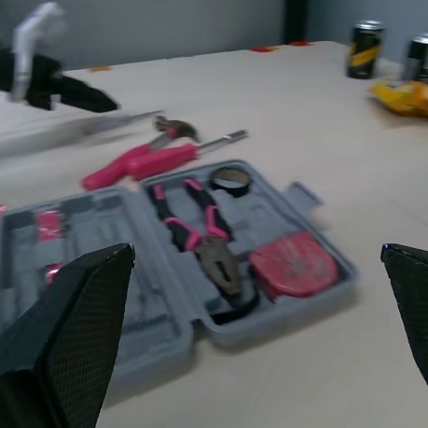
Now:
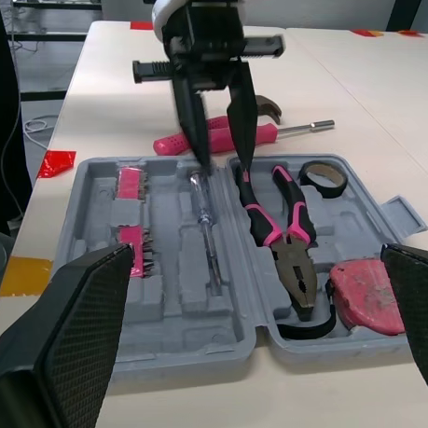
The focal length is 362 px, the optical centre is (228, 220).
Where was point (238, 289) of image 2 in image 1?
[169, 293]
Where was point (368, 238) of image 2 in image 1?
[277, 222]
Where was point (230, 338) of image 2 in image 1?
[170, 338]
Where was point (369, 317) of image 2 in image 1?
[288, 286]
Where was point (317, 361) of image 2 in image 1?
[252, 336]
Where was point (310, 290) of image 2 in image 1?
[234, 278]
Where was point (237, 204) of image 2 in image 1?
[156, 221]
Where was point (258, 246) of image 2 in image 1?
[181, 252]
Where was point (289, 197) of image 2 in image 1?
[202, 203]
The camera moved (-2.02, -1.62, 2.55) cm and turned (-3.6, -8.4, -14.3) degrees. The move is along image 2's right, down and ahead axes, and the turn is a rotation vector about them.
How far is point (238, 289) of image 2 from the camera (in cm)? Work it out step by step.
Same point in image 1: (169, 293)
Lens distortion: small
Without the rotation = (169, 293) rotated by (3.6, 8.4, 14.3) degrees = (209, 259)
Parallax in y = 259 - 289 = -30 px
Pixels from centre = 259 - 220 = 39 px
Depth = (focal length * move down - pixels from centre * move ahead) / parallax = (362 * (-1.62) - 39 * 2.55) / (-30) = (-586.44 - 99.45) / (-30) = -685.89 / (-30) = 22.9 cm
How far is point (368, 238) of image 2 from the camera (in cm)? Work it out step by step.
Same point in image 1: (277, 222)
Lens distortion: small
Without the rotation = (277, 222) rotated by (3.6, 8.4, 14.3) degrees = (333, 218)
Parallax in x = 333 - 368 = -35 px
Pixels from centre = 333 - 228 = 105 px
Depth = (focal length * move right - pixels from centre * move ahead) / parallax = (362 * (-2.02) - 105 * 2.55) / (-35) = (-731.24 - 267.75) / (-35) = -998.99 / (-35) = 28.5 cm
